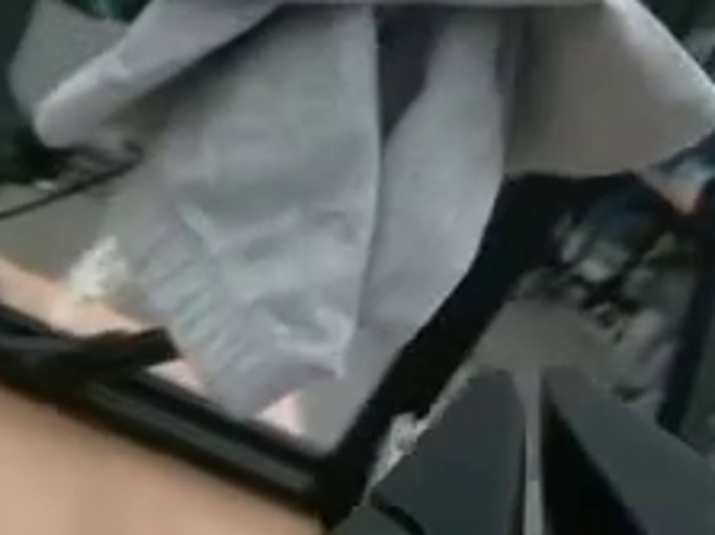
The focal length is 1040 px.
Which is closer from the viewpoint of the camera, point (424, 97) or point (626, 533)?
point (626, 533)

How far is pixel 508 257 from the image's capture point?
0.72m

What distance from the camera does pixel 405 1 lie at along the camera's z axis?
0.29m

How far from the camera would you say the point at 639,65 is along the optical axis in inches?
10.70

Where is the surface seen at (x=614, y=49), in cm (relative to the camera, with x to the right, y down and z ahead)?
(6.9, -5.8, 27.2)

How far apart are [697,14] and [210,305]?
0.50 metres

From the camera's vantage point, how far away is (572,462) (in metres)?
0.09

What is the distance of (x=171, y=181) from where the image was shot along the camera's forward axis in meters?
0.29

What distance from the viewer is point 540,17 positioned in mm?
283

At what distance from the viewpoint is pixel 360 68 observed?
11.11 inches

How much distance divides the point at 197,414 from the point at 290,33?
0.53 meters

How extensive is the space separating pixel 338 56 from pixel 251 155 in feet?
0.12

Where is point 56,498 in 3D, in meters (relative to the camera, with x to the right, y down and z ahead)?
(-0.177, 0.136, 0.632)

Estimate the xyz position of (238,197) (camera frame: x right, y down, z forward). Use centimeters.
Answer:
(-3.2, -2.0, 29.0)

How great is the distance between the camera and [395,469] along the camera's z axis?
8.1 cm

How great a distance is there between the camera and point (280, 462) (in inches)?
31.00

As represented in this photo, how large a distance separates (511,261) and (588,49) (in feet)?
1.47

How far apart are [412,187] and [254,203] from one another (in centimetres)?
4.6

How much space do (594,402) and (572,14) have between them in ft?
0.65
